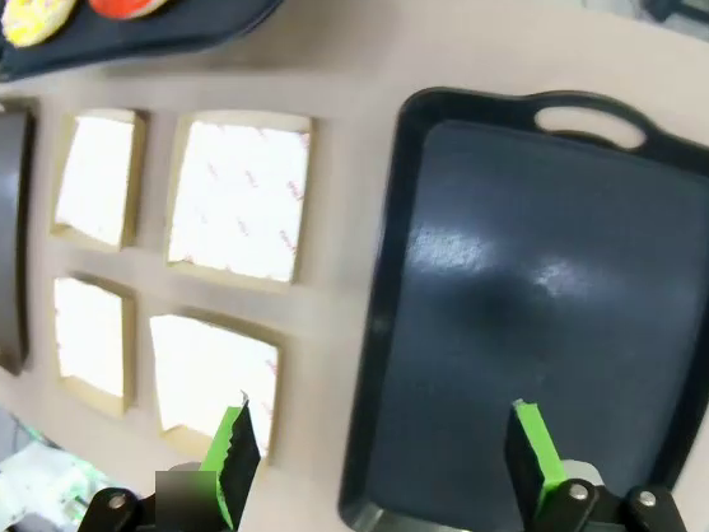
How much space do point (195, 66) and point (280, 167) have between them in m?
0.146

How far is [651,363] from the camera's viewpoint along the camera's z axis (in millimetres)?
311

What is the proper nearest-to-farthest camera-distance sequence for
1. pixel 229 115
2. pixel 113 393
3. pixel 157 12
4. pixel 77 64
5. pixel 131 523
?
pixel 131 523
pixel 157 12
pixel 77 64
pixel 229 115
pixel 113 393

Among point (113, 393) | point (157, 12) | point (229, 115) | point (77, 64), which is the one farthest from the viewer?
point (113, 393)

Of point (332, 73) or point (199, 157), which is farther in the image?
point (199, 157)

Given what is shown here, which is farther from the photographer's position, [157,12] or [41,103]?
[41,103]

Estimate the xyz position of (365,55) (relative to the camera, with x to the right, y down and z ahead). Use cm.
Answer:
(0.8, -17.7, 36.0)

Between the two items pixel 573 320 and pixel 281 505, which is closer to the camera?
pixel 573 320

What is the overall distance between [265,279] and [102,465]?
0.385 m

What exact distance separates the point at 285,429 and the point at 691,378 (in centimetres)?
36.8

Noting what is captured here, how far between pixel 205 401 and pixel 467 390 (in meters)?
0.262

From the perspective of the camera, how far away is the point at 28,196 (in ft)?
1.661

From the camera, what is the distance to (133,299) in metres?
0.460

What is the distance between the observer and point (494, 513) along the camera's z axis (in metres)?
0.363

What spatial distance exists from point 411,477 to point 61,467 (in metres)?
0.722

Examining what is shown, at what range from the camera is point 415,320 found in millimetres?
366

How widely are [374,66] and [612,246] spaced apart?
0.238m

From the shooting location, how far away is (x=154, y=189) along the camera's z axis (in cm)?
43.7

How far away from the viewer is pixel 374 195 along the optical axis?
1.216ft

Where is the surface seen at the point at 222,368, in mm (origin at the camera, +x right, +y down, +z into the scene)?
(-128, 97, 425)

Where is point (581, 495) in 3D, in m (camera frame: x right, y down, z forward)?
(0.055, 0.055, 0.093)

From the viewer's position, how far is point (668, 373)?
30.6cm

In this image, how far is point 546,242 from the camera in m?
0.330
